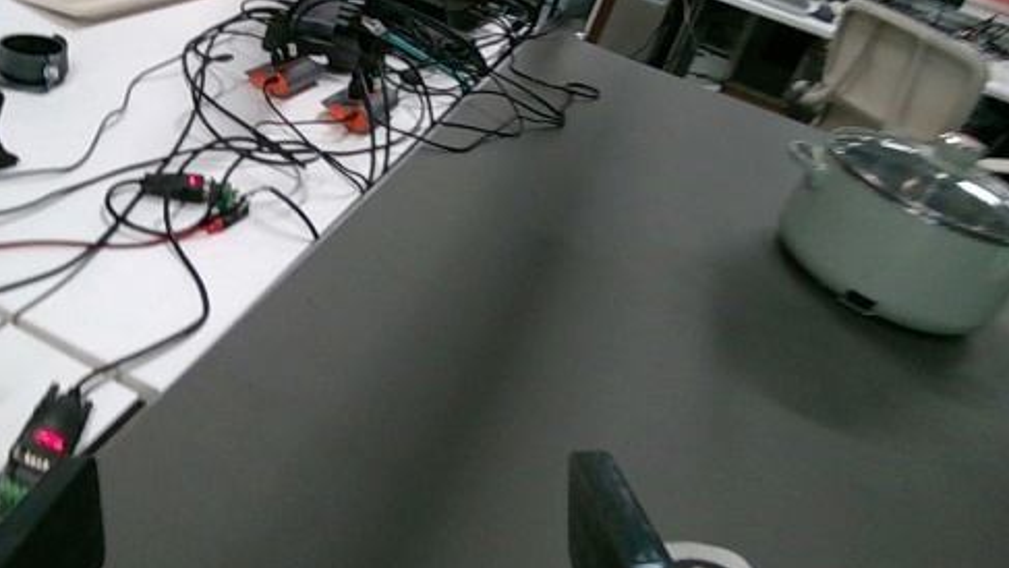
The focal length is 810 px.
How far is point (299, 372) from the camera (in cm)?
60.7
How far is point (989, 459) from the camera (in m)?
0.719
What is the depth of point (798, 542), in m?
0.581
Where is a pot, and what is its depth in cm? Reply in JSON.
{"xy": [923, 239], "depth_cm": 81.7}
